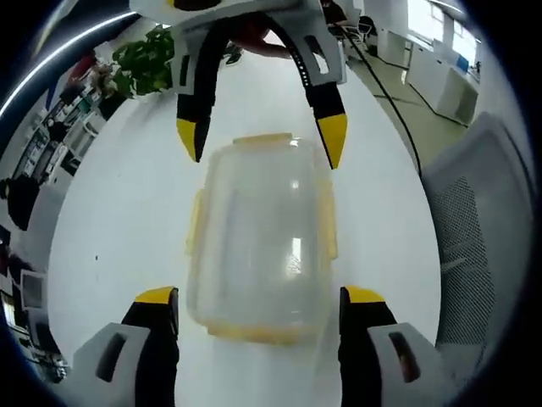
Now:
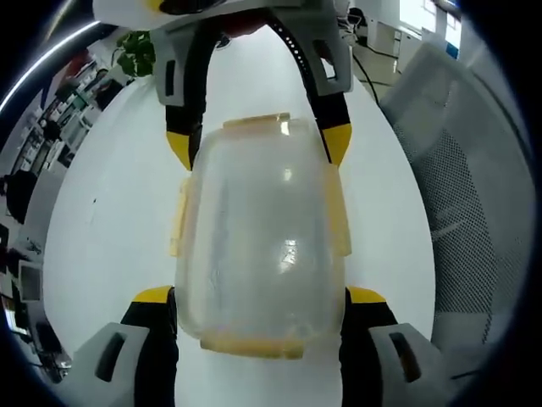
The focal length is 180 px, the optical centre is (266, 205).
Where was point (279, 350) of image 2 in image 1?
moved
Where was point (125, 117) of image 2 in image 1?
[123, 147]
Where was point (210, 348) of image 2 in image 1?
moved
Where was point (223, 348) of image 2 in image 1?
moved
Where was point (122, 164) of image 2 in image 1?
[121, 221]
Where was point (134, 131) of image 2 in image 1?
[132, 174]
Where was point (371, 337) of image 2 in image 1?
on the gripper
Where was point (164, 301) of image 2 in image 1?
on the gripper
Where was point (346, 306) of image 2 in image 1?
on the gripper
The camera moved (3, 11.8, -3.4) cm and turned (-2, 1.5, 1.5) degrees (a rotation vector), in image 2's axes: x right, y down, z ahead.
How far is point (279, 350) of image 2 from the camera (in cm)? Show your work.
Match in image 1: it moved, so can't triangulate
Estimated depth ≈ 7.6 cm
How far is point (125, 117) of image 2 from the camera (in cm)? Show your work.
Match in image 1: (123, 147)
Lens distortion: too large to triangulate
Estimated depth ≈ 41.0 cm
